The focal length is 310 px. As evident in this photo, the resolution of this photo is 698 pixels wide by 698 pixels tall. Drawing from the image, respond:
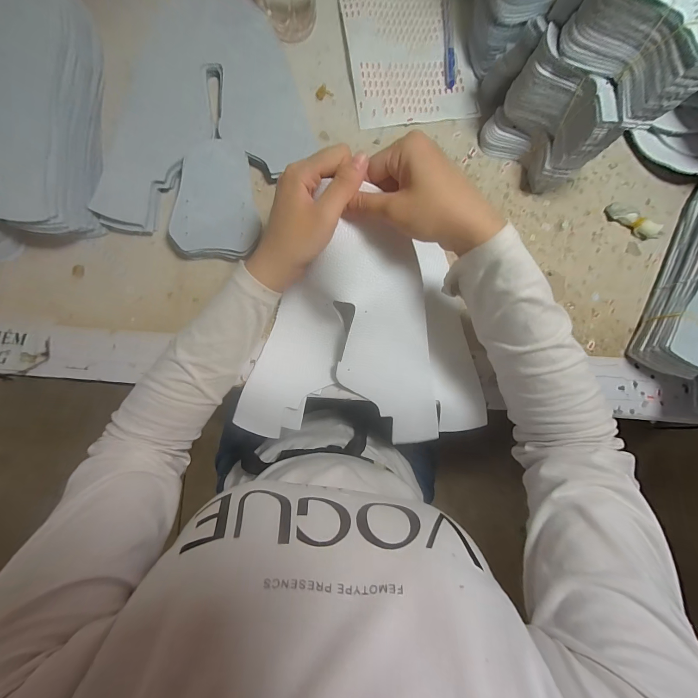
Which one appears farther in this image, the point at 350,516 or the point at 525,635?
the point at 350,516

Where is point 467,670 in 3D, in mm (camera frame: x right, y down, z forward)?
(57, 154, 147)

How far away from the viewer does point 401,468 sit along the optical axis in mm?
420

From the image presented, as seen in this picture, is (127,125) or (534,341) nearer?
(534,341)

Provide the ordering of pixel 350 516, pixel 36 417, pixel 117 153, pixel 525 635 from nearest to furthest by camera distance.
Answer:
pixel 525 635 → pixel 350 516 → pixel 117 153 → pixel 36 417

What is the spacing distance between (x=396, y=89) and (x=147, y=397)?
42.8 cm

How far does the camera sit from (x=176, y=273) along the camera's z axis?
339 mm

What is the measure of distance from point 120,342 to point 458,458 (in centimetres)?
115.4

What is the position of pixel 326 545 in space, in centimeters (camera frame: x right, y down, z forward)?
(-1.5, 12.7, 19.8)

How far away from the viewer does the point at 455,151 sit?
0.362 meters

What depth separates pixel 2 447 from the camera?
1.306m

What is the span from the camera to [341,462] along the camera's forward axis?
34.1cm

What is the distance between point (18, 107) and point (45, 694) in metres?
0.453

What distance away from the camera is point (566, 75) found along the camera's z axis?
26.6cm

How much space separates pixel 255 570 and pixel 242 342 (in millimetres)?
168

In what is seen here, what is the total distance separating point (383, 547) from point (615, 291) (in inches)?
14.68

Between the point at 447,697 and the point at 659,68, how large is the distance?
1.374 ft

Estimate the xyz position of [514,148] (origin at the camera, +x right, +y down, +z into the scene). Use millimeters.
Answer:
(191, -231, 353)

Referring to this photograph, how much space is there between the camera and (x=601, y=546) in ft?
0.644

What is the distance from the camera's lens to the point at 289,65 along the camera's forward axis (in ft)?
1.161

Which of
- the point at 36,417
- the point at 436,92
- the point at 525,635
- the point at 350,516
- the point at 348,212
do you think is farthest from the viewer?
the point at 36,417

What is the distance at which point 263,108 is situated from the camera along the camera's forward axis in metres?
0.345
